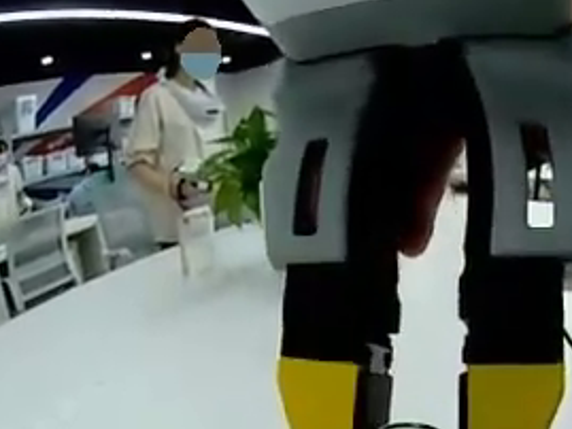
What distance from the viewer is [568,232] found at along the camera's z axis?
0.264ft

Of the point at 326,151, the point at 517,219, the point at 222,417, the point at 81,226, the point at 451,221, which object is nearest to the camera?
the point at 517,219

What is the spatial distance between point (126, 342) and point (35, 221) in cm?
254.3

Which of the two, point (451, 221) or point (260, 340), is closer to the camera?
point (260, 340)

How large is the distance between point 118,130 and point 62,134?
150.7 cm

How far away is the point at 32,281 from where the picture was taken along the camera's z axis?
269.9cm

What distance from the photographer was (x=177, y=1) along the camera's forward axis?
4.719m

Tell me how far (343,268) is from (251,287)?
0.783 m

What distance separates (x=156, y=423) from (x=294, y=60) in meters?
0.430

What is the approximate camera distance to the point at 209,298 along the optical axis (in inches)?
33.27

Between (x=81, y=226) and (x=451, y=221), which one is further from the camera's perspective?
(x=81, y=226)

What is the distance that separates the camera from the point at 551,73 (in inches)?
3.64

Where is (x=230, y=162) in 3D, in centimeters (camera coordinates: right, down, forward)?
(-10.0, -9.5, 79.9)

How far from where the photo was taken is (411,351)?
1.688 feet

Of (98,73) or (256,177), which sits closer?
(256,177)

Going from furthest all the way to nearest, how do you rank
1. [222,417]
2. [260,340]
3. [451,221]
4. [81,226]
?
[81,226] → [451,221] → [260,340] → [222,417]

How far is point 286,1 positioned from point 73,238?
3.435m

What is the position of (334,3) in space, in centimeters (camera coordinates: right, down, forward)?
(0.8, -5.2, 10.0)

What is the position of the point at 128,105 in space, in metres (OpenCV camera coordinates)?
(-2.277, -1.653, 6.068)

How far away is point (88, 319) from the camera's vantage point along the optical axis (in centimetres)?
84.9

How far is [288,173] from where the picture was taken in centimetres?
11.6

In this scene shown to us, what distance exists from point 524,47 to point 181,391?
0.506 metres

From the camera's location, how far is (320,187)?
0.366ft
